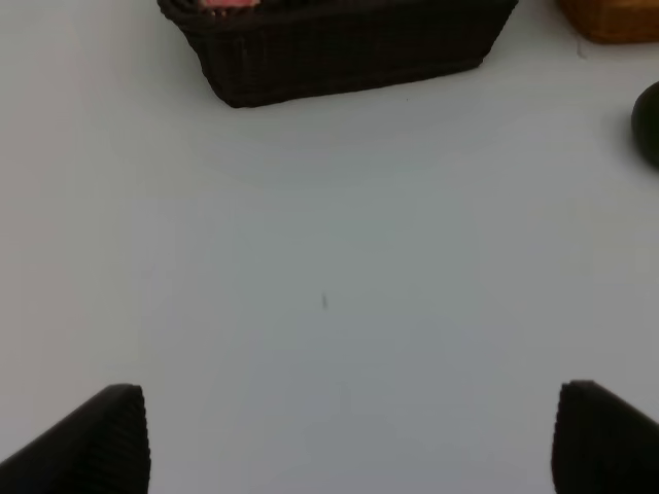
Input: Measure the gap from the fingertips to the dark basket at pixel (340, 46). Don't use digits.
Output: Sixteen inches
